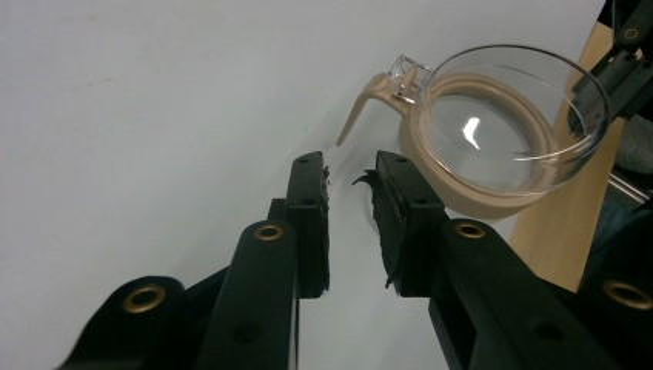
(1) For this image, is the point at (x=342, y=110) less than 20 cm away from the camera? Return a boolean.
Solution: False
(2) For this image, is the point at (x=452, y=134) less than 7 cm away from the camera? Return a boolean.
Solution: False
(3) For this image, is the point at (x=361, y=293) less than 40 cm away from the camera? Return a boolean.
Solution: True
(4) For this image, is the point at (x=259, y=88) less than 70 cm away from the camera? Return a boolean.
Solution: True
(5) For this image, is the point at (x=532, y=236) less than 22 cm away from the camera? Return a boolean.
Solution: False
